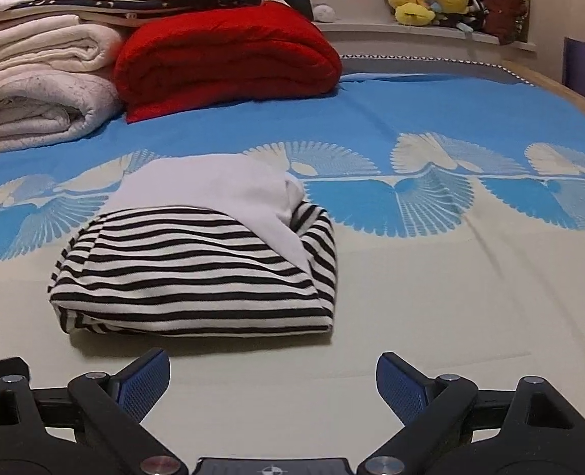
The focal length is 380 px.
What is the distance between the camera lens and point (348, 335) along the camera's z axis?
13.18 inches

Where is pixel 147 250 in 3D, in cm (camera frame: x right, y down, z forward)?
(-13.6, 1.1, 33.9)

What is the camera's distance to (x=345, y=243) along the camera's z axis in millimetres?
442

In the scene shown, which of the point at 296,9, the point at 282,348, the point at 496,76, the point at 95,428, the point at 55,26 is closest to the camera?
the point at 95,428

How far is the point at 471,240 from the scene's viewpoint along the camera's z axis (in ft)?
1.428

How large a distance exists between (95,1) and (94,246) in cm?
85.2

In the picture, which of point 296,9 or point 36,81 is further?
point 296,9

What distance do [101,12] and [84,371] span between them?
930mm

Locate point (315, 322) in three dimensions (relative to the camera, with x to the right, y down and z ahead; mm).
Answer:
(20, 73, 322)

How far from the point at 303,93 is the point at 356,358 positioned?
0.769m

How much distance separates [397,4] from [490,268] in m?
1.382

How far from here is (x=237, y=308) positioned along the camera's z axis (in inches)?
12.38

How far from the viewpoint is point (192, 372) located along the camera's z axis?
308 millimetres

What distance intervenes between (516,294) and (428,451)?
1.213ft

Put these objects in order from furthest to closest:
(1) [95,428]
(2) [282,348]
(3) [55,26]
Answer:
1. (3) [55,26]
2. (2) [282,348]
3. (1) [95,428]

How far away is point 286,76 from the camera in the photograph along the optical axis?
2.897ft

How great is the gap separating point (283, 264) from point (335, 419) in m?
0.144

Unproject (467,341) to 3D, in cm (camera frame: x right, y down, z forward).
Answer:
(16.3, 9.3, 31.8)

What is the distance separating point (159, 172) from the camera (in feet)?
1.455

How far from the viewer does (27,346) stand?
33.1 cm

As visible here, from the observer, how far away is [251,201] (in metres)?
0.400

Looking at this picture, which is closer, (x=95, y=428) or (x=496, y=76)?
(x=95, y=428)
